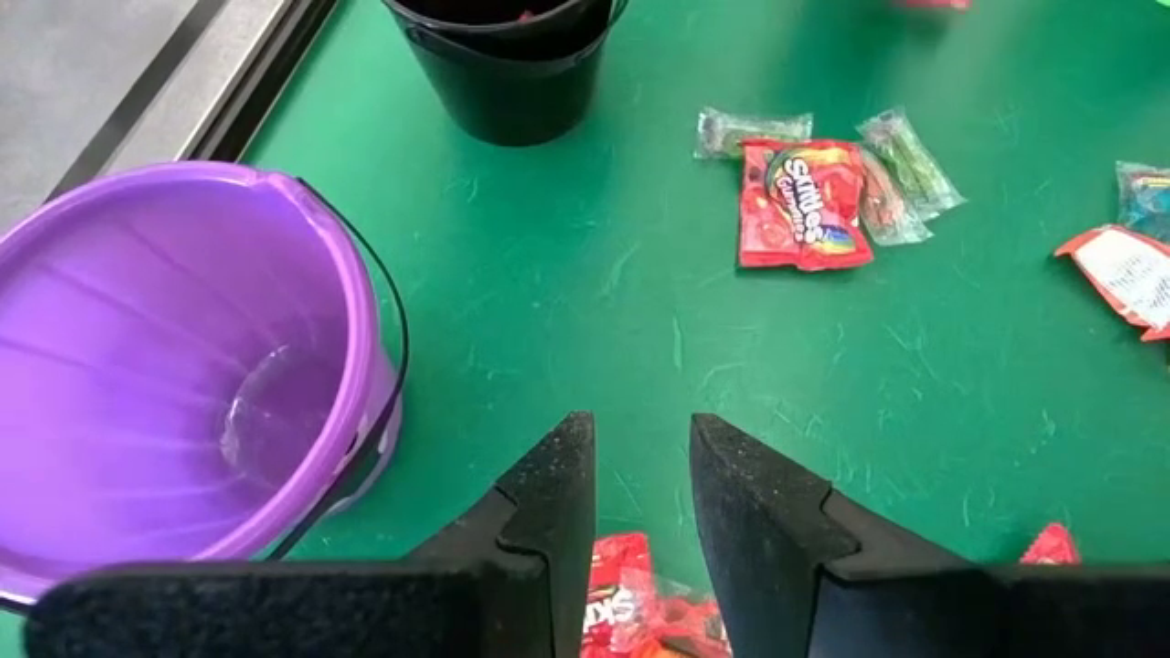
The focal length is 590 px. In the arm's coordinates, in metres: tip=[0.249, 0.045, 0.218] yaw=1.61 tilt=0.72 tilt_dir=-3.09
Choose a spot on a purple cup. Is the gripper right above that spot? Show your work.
Purple cup: at (174, 368)
Spot straight below the gripper: (618, 520)
Gap right in the picture ~ -0.231 m
Gap up in the picture ~ 0.074 m
Picture right, in the arm's axes = (cos(yaw), sin(yaw)) = (cos(1.61), sin(1.61)) = (-0.039, 0.999)
Picture up, in the arm's axes = (-sin(yaw), cos(yaw)) = (-0.999, -0.039)
Move = gap right * picture right + gap up * picture up = -0.231 * (-0.039, 0.999) + 0.074 * (-0.999, -0.039) = (-0.065, -0.234) m
Goal = tip + move = (0.249, 0.045) + (-0.065, -0.234) = (0.184, -0.189) m
Length of the move = sqrt((-0.065)**2 + (-0.234)**2) = 0.243 m
Lined up (within 0.02 m)? 0.243 >= 0.02, so no
